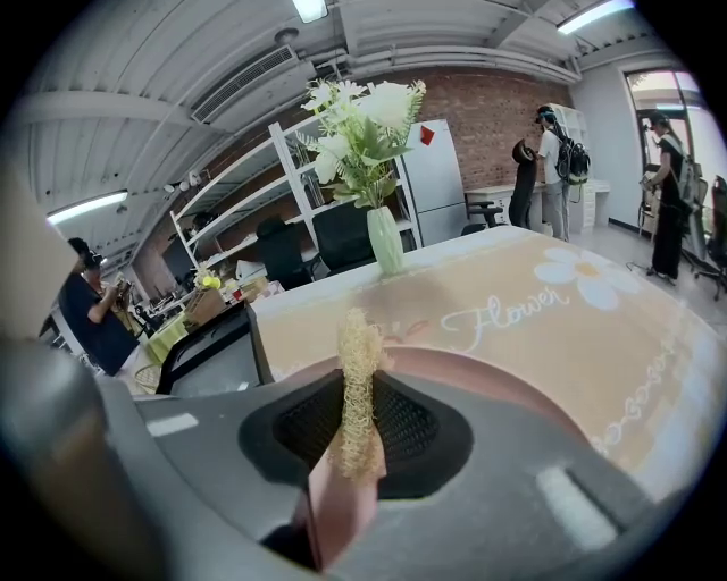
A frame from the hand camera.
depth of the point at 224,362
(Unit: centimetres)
22.6
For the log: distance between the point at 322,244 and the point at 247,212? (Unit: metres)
1.480
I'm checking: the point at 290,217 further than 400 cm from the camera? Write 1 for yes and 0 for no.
0
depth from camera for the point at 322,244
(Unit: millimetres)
1456
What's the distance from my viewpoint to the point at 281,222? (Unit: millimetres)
1465
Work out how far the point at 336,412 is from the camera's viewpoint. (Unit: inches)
3.8
